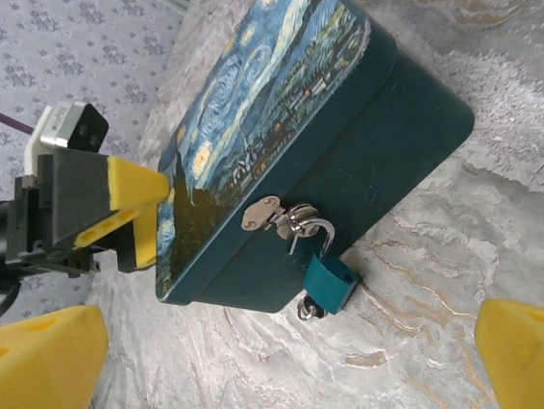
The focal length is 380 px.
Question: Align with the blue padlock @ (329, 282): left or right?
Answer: That's right.

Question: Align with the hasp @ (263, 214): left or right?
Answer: That's left.

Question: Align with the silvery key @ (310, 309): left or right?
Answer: That's right.

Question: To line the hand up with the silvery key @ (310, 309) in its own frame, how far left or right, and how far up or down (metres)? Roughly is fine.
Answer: In the gripper's own frame, pointing the fingers straight at the silvery key @ (310, 309) calls for a shift of 0.01 m right and 0.08 m down.

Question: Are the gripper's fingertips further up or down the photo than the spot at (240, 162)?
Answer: In the photo, the gripper's fingertips appear further down.

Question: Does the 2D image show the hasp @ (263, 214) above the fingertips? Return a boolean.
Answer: True.

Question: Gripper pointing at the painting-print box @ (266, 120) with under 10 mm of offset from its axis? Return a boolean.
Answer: False

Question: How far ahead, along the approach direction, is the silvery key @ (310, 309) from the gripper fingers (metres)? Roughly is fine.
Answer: Close to 0.08 m.

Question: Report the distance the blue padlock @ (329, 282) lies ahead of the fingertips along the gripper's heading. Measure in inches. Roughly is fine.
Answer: The blue padlock @ (329, 282) is 3 in ahead.

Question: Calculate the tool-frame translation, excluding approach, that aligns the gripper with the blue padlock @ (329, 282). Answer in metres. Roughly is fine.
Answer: It's 0.02 m right and 0.05 m down in the gripper's frame.

